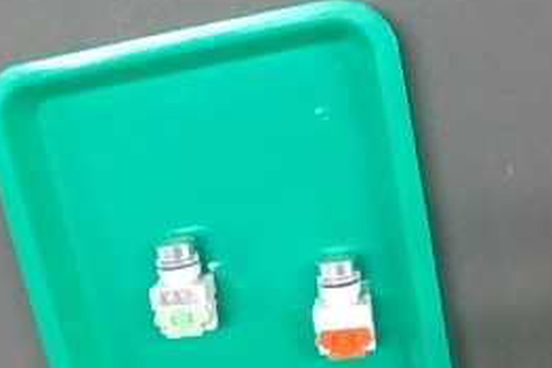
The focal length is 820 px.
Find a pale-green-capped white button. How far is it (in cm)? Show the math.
Pixel: (183, 293)
Edges: (183, 236), (183, 337)
Size in the image = 337 - 236 = 101 px
Actual size ≈ 6.5 cm
Depth = focal length · actual size / size in the image = 820 · 6.5 / 101 = 52.8 cm
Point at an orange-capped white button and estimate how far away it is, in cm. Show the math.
Pixel: (341, 310)
Edges: (335, 257), (348, 357)
Size in the image = √((348 - 335)² + (357 - 257)²) = 101 px
Actual size ≈ 6.4 cm
Depth = focal length · actual size / size in the image = 820 · 6.4 / 101 = 52.0 cm
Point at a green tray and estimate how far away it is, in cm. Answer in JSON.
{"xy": [255, 129], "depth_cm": 51.8}
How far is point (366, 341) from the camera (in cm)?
51.6
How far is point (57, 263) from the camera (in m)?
0.538
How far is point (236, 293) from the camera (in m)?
0.549
